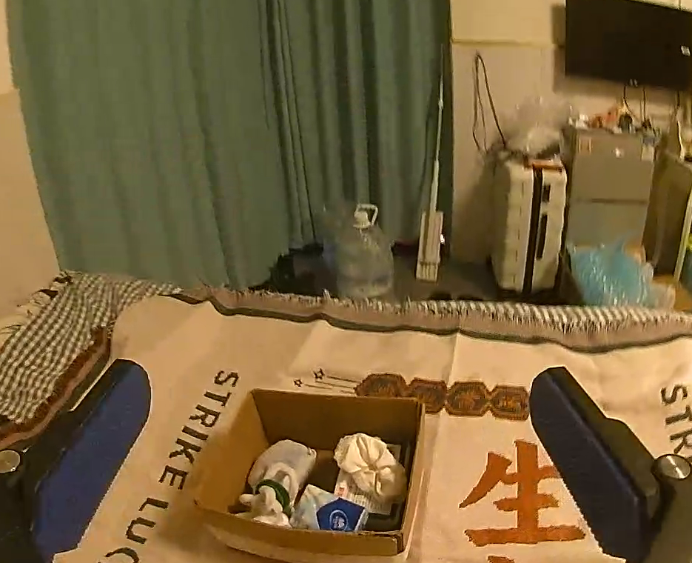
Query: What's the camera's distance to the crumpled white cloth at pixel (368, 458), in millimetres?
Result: The crumpled white cloth at pixel (368, 458) sits about 485 mm away.
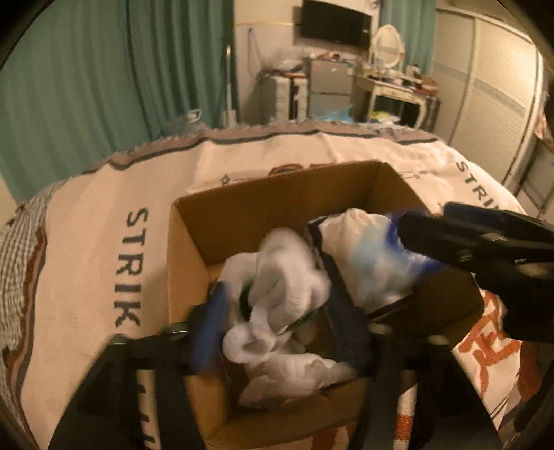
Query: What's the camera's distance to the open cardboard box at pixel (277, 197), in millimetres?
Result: The open cardboard box at pixel (277, 197) sits about 198 mm away.
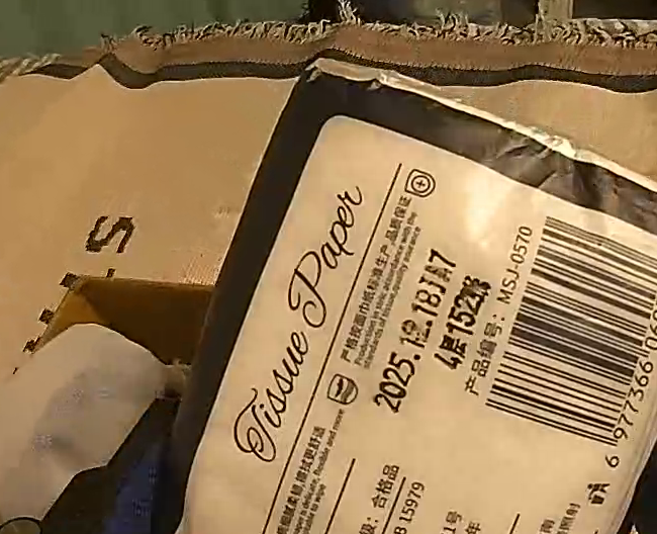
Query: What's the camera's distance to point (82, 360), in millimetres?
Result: Point (82, 360) sits about 175 mm away.
